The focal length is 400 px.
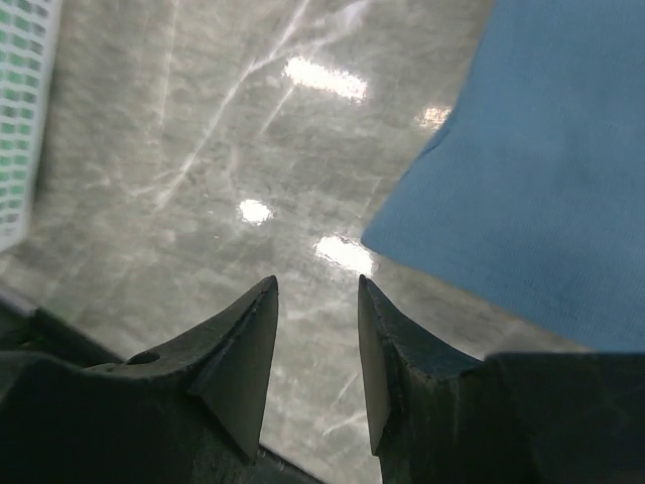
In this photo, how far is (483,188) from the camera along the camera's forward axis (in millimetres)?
199

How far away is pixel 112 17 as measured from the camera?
9.98 inches

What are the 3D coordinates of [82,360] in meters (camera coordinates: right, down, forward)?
(-0.184, 0.089, 0.290)

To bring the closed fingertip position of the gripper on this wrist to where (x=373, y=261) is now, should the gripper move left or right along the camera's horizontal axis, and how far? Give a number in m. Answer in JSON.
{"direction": "right", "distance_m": 0.029}

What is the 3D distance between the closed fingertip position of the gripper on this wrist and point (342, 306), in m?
0.084

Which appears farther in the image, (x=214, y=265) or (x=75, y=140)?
(x=75, y=140)

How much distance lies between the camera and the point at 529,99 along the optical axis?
0.187 m

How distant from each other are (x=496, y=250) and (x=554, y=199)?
0.036m

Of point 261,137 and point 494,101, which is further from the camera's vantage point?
point 261,137

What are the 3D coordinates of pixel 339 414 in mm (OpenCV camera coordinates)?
(5, 106, 239)

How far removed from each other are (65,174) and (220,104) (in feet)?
0.451

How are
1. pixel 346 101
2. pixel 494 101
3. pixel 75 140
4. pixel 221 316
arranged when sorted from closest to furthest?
pixel 221 316, pixel 494 101, pixel 346 101, pixel 75 140

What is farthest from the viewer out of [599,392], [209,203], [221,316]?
[209,203]

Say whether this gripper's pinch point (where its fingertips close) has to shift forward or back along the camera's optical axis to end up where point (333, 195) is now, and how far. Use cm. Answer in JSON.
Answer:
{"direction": "forward", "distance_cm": 7.4}

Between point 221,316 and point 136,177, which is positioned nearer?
point 221,316

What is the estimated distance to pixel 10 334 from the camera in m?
0.298

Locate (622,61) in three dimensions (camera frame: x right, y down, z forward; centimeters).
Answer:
(13.0, -8.0, 17.5)

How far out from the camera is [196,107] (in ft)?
0.797

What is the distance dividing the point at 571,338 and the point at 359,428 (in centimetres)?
12.8

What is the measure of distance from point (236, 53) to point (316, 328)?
0.551 feet

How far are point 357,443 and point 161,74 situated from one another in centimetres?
25.8

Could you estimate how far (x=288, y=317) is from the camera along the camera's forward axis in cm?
24.1

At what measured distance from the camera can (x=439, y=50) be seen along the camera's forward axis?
19.7cm

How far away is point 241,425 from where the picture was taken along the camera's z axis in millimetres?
94

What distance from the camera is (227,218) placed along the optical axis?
0.806ft

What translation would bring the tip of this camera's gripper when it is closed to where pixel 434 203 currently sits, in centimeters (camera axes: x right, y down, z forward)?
(6.0, -3.8, 5.7)

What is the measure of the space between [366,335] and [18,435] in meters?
0.097
